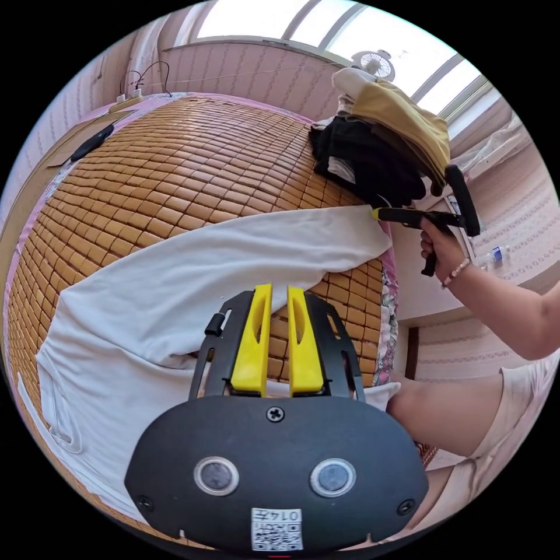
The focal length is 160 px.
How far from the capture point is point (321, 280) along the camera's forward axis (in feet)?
0.79

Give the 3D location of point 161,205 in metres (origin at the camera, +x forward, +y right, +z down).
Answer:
(0.195, -0.188, -0.125)

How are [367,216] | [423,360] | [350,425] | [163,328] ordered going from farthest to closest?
[423,360] → [367,216] → [163,328] → [350,425]

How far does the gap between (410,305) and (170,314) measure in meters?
1.34

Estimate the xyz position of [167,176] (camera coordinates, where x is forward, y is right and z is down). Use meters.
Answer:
(0.210, -0.204, -0.194)

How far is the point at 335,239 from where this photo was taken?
0.895 feet

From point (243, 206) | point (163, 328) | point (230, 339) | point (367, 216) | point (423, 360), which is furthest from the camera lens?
point (423, 360)

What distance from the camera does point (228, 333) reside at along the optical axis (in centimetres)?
8.1

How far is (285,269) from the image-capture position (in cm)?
22.4

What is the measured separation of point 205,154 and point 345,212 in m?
0.31

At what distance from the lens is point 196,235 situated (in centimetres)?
19.7

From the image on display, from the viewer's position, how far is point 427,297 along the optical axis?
86.6 cm

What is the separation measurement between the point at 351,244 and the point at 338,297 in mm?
111

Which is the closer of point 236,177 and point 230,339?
point 230,339

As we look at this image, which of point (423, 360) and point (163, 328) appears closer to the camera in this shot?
point (163, 328)

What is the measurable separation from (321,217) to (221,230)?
174 mm

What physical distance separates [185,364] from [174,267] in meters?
0.11

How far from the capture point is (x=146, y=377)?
128 mm

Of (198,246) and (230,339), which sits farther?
(198,246)

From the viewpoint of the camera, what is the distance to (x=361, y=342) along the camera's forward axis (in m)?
0.24

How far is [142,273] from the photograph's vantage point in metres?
0.16

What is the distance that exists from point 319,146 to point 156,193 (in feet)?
1.19

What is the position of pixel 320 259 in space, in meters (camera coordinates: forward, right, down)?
(0.249, 0.058, -0.042)
